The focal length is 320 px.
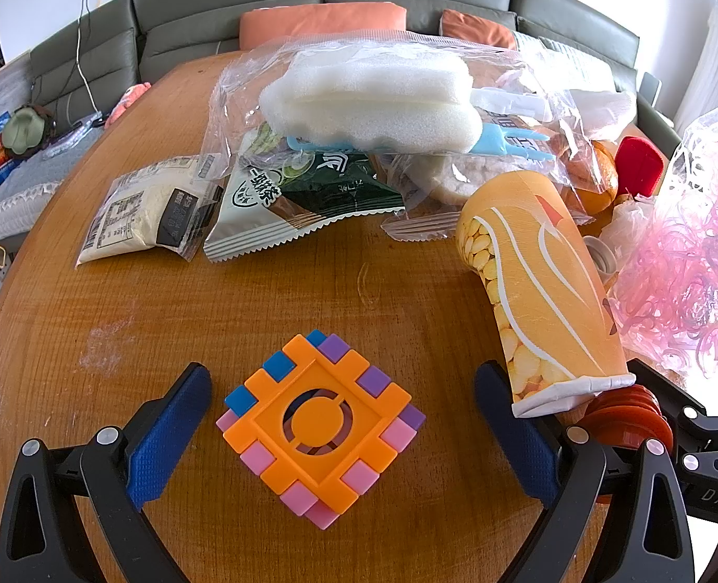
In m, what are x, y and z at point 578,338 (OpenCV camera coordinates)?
(0.057, 0.012, 0.069)

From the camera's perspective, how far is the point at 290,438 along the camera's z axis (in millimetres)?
66

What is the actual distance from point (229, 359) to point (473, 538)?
0.113 meters

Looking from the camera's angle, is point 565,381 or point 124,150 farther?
point 124,150

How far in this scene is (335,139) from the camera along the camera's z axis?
10.6 cm

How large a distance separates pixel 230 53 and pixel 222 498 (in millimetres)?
543

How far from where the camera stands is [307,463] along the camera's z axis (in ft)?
0.207

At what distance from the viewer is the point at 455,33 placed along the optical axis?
2.545 feet

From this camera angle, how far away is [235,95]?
0.107 meters

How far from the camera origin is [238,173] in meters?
0.123

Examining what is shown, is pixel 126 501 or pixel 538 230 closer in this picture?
pixel 126 501

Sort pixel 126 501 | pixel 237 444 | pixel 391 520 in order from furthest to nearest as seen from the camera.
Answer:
pixel 391 520 → pixel 237 444 → pixel 126 501

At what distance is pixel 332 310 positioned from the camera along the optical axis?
0.130m

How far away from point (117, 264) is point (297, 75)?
13.3cm

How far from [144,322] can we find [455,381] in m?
0.134

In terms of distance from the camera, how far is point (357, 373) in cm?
7.4

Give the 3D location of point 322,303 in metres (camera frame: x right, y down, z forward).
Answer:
(-0.015, 0.005, 0.131)

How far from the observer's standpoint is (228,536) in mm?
78

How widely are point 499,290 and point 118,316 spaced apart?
0.516 feet

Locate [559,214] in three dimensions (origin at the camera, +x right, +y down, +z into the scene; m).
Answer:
(0.064, -0.024, 0.086)

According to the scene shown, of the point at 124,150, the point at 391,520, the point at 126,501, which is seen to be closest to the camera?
the point at 126,501

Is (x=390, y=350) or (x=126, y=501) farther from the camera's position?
(x=390, y=350)

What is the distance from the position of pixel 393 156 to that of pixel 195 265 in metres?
0.102
